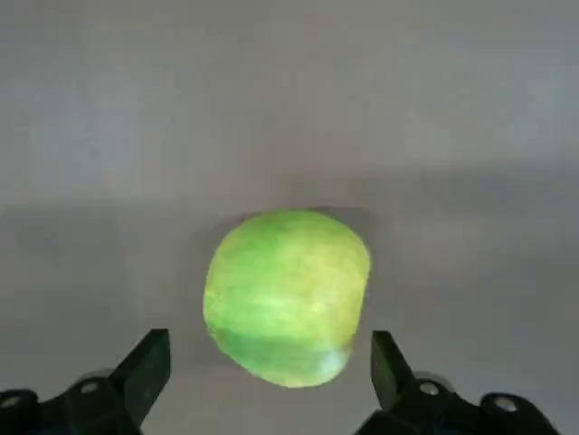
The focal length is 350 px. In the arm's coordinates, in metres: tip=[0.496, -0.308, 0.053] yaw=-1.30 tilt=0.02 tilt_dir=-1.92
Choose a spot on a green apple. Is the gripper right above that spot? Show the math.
Green apple: at (287, 297)
Spot straight below the gripper: (272, 336)
Error right in the picture ~ 0.007 m
Error up in the picture ~ 0.025 m
Picture right, in the arm's axes = (cos(yaw), sin(yaw)) = (cos(-1.30), sin(-1.30)) = (0.267, -0.964)
Picture up, in the arm's axes = (-sin(yaw), cos(yaw)) = (0.964, 0.267)
Move = error right * picture right + error up * picture up = 0.007 * (0.267, -0.964) + 0.025 * (0.964, 0.267) = (0.026, 0.000) m
New position = tip + move = (0.496, -0.308) + (0.026, 0.000) = (0.522, -0.308) m
Length of the move = sqrt(0.026**2 + 0.000**2) = 0.026 m
Lined up (within 0.02 m)? 0.026 >= 0.02, so no
